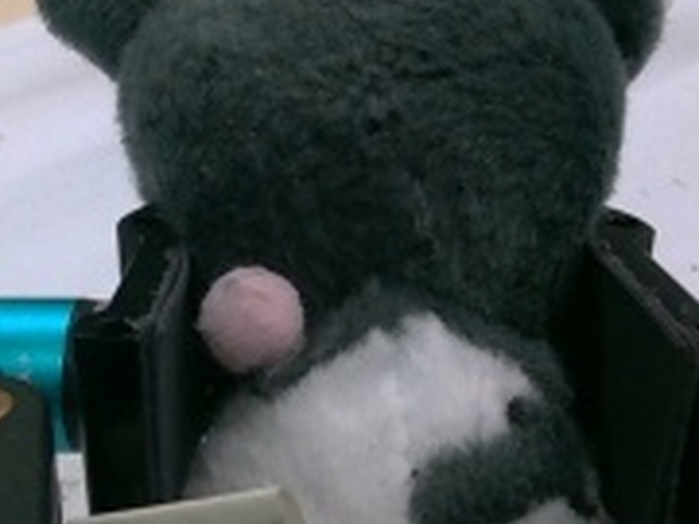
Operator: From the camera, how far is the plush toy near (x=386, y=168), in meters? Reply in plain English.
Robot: The estimated depth of the plush toy near (x=386, y=168) from the camera is 0.081 m.
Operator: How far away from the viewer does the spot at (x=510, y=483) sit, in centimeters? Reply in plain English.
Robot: The range from the camera to the spot at (x=510, y=483) is 7.9 cm.
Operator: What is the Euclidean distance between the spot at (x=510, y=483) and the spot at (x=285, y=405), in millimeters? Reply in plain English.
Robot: Taking depth into account, the spot at (x=510, y=483) and the spot at (x=285, y=405) are 22 mm apart.
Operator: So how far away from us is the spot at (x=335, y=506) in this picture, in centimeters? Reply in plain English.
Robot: Measured from the camera, the spot at (x=335, y=506) is 7.6 cm away.
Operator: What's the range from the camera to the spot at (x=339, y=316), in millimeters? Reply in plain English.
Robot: From the lens, the spot at (x=339, y=316) is about 83 mm away.
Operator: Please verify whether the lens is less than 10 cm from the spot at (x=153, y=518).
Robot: yes
